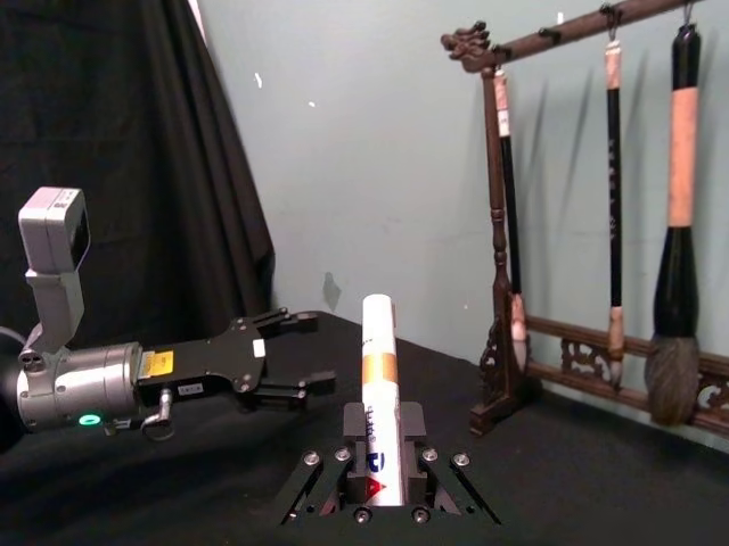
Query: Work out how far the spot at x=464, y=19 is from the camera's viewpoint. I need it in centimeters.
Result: 45.7 centimeters.
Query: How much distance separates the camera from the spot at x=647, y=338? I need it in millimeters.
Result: 377 millimeters.
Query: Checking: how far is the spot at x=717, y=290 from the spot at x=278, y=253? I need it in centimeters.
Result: 77.7 centimeters.
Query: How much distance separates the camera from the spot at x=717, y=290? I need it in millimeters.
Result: 330 millimeters.
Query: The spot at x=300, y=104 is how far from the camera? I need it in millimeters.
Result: 753 millimeters.
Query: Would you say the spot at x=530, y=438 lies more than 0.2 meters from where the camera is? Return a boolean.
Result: True
